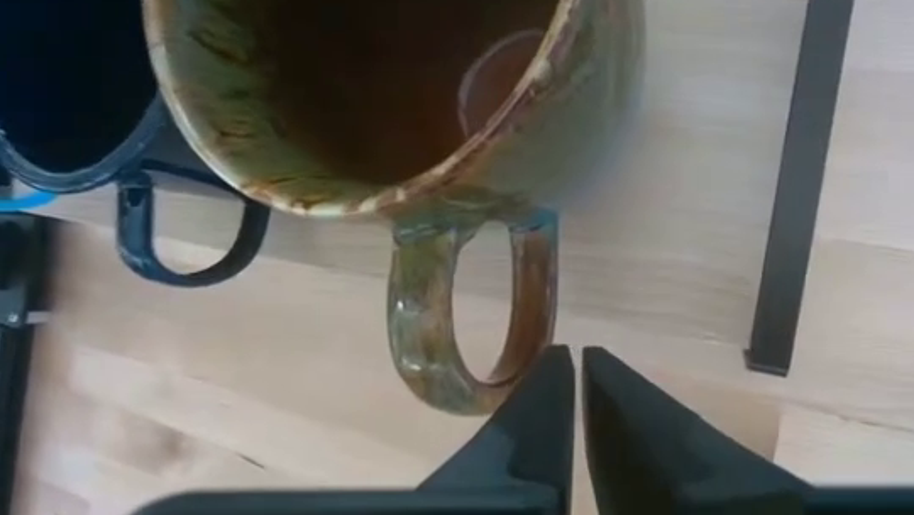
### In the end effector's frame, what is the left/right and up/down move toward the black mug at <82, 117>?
Shift 17.6 centimetres left and 4.2 centimetres up.

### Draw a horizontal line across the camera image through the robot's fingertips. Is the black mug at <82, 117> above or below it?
In the camera image, the black mug at <82, 117> is above the robot's fingertips.

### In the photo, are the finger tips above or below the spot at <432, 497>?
In the photo, the finger tips are above the spot at <432, 497>.

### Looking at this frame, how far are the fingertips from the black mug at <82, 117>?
Estimated at 21.2 centimetres.

